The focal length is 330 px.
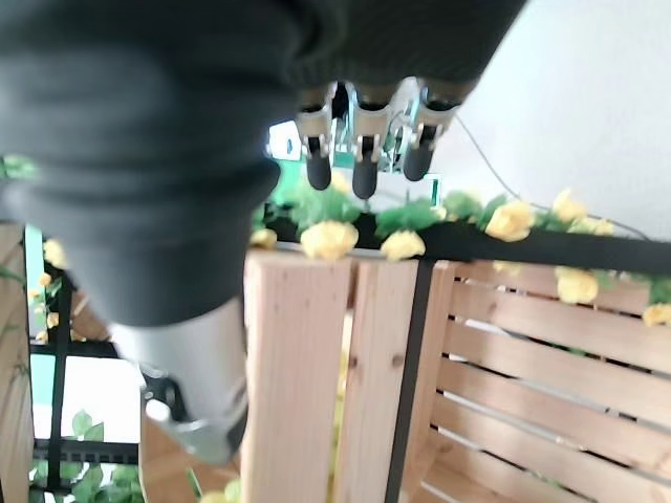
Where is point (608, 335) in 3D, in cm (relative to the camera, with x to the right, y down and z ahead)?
(40.7, 9.6, 46.5)

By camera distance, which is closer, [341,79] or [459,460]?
[341,79]

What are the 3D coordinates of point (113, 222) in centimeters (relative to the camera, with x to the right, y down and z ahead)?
(-3.7, -0.8, 6.0)

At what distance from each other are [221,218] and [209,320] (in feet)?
0.087

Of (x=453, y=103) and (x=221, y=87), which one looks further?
(x=453, y=103)

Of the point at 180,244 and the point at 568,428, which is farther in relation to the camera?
the point at 568,428

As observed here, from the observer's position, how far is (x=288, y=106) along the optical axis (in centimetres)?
6.5

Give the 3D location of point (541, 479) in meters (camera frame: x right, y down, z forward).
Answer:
(0.340, 0.323, 0.504)

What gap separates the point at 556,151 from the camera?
1034 millimetres

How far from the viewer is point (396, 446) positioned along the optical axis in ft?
0.878

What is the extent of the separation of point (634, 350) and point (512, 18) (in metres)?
0.563

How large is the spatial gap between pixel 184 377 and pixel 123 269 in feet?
0.110

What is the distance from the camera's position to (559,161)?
1028 millimetres

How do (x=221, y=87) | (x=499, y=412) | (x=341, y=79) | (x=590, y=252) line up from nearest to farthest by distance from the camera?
(x=221, y=87)
(x=341, y=79)
(x=590, y=252)
(x=499, y=412)

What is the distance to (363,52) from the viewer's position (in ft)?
0.223

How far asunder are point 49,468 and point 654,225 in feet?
4.999

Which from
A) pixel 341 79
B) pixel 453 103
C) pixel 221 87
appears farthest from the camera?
pixel 453 103

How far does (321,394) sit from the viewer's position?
8.14 inches

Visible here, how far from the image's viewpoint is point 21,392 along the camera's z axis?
521 mm

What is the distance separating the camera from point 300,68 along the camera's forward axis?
0.066 m

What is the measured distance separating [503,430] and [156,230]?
0.644m

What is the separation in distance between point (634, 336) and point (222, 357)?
1.908 ft

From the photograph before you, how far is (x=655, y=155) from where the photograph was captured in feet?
2.880
